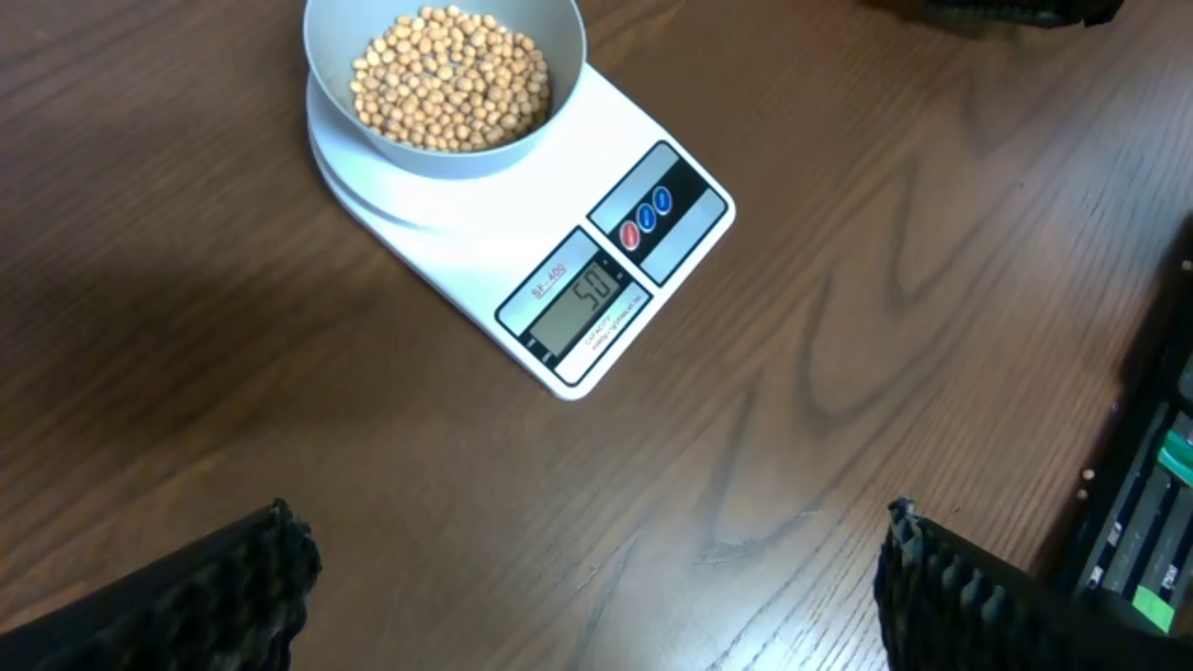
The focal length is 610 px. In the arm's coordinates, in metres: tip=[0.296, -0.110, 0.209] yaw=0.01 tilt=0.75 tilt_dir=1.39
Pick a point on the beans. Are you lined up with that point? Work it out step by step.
Beans: pixel (452, 75)
Where the gripper would land if it went straight down: (524, 519)
Offset right in the image ≈ -0.046 m
Offset up in the image ≈ 0.208 m
Image right, in the arm's axes = (cos(yaw), sin(yaw)) = (cos(0.01), sin(0.01)) = (1.000, 0.010)
Image up, in the arm's axes = (-sin(yaw), cos(yaw)) = (-0.010, 1.000)
Move = offset right · image right + offset up · image up = -0.046 · (1.000, 0.010) + 0.208 · (-0.010, 1.000) = (-0.048, 0.208) m
Target = tip + move = (0.296, -0.110) + (-0.048, 0.208) = (0.248, 0.098) m
Length of the move = √((-0.048)² + 0.208²) = 0.213 m
Lined up (within 0.02 m)? 0.213 ≥ 0.02, so no
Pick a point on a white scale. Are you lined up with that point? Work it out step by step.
White scale: pixel (466, 243)
Where the gripper would land if it went straight down: (524, 519)
Offset right in the image ≈ -0.035 m
Offset up in the image ≈ 0.133 m
Image right, in the arm's axes = (cos(yaw), sin(yaw)) = (cos(0.01), sin(0.01)) = (1.000, 0.010)
Image up, in the arm's axes = (-sin(yaw), cos(yaw)) = (-0.010, 1.000)
Move = offset right · image right + offset up · image up = -0.035 · (1.000, 0.010) + 0.133 · (-0.010, 1.000) = (-0.036, 0.133) m
Target = tip + move = (0.296, -0.110) + (-0.036, 0.133) = (0.260, 0.023) m
Length of the move = √((-0.036)² + 0.133²) = 0.138 m
Lined up (within 0.02 m)? 0.138 ≥ 0.02, so no
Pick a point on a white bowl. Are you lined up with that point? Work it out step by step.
White bowl: pixel (556, 45)
Where the gripper would land if it went straight down: (524, 519)
Offset right in the image ≈ 0.003 m
Offset up in the image ≈ 0.223 m
Image right, in the arm's axes = (cos(yaw), sin(yaw)) = (cos(0.01), sin(0.01)) = (1.000, 0.010)
Image up, in the arm's axes = (-sin(yaw), cos(yaw)) = (-0.010, 1.000)
Move = offset right · image right + offset up · image up = 0.003 · (1.000, 0.010) + 0.223 · (-0.010, 1.000) = (0.001, 0.223) m
Target = tip + move = (0.296, -0.110) + (0.001, 0.223) = (0.297, 0.113) m
Length of the move = √(0.001² + 0.223²) = 0.223 m
Lined up (within 0.02 m)? 0.223 ≥ 0.02, so no
